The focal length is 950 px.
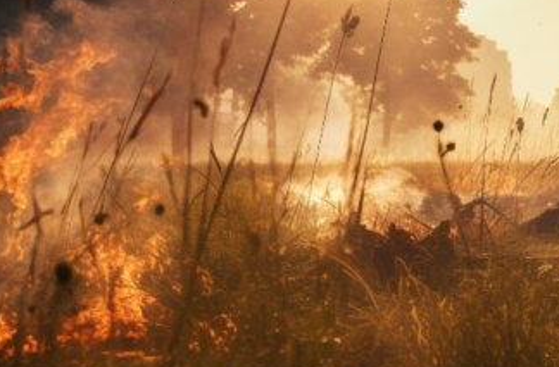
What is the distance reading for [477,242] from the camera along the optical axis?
5.64 meters

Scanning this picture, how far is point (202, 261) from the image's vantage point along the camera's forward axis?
169 inches

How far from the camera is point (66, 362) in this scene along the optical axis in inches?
93.9

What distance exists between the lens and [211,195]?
6.16m

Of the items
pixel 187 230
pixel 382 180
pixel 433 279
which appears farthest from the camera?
pixel 382 180

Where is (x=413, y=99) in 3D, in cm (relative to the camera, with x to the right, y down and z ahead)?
(570, -360, 4018)

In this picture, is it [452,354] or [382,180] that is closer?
[452,354]

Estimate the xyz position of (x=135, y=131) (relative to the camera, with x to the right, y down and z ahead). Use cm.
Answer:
(-35, -13, 234)

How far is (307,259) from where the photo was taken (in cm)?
497

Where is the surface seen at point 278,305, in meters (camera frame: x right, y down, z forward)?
(0.00, 0.35, 2.75)

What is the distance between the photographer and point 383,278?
15.9 feet

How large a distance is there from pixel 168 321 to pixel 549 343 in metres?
1.34

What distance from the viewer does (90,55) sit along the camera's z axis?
3.63 m

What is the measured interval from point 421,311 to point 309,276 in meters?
1.23

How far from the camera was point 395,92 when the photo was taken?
130 ft

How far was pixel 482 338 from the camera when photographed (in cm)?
276

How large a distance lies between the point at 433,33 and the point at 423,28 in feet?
1.69

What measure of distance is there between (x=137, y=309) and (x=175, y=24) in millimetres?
20507

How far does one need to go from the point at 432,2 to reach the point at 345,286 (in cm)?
3574

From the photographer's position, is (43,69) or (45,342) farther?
(43,69)

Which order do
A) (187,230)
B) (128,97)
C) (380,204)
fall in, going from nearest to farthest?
1. (187,230)
2. (380,204)
3. (128,97)

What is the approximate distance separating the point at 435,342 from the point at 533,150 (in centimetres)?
843

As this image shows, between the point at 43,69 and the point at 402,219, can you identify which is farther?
the point at 402,219
